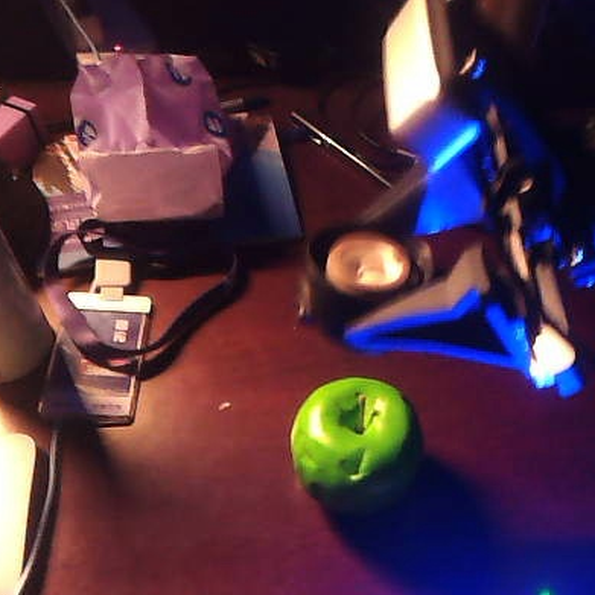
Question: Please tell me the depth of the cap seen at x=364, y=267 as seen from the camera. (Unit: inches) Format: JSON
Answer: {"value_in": 12.9}

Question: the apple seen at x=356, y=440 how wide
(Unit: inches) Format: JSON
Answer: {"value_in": 3.0}

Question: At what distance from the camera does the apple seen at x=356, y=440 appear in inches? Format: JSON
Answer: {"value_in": 15.5}

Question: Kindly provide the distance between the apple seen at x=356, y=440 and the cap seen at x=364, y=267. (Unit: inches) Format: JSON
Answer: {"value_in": 4.4}

